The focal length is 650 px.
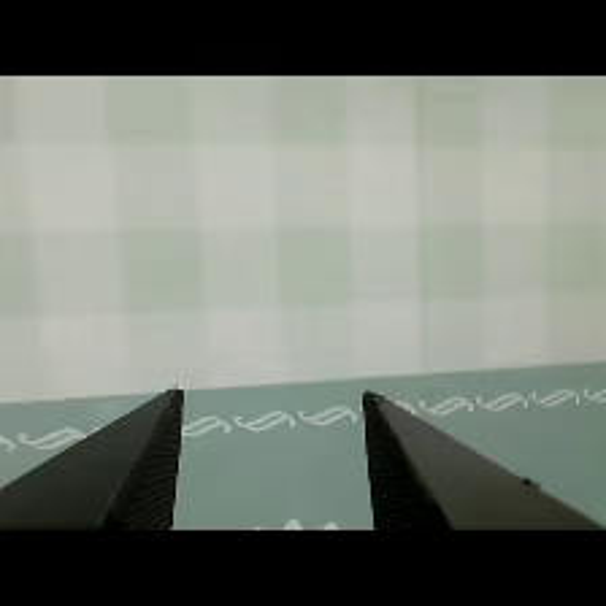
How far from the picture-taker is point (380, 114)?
32.6 cm

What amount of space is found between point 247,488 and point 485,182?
0.669ft

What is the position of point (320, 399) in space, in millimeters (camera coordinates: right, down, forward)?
(20, 45, 340)

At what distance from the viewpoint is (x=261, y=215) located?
12.60 inches

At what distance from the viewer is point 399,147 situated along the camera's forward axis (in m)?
0.33

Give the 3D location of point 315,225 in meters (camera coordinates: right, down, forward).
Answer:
(0.016, -0.044, 0.327)

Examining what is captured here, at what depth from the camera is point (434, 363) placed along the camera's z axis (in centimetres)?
35.3

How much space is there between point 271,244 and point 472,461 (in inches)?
9.54

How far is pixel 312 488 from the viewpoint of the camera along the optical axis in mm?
343

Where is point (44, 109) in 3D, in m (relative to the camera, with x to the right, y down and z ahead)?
(-0.106, -0.091, 0.289)

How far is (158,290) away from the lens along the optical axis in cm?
31.4

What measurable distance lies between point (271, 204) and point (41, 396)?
14.4 cm

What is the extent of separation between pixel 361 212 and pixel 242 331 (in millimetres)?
86

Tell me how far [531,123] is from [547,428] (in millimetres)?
172

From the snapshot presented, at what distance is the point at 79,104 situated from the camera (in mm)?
292

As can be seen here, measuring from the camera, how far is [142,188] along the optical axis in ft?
1.00

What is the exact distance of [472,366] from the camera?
14.10 inches

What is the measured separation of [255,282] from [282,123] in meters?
0.08
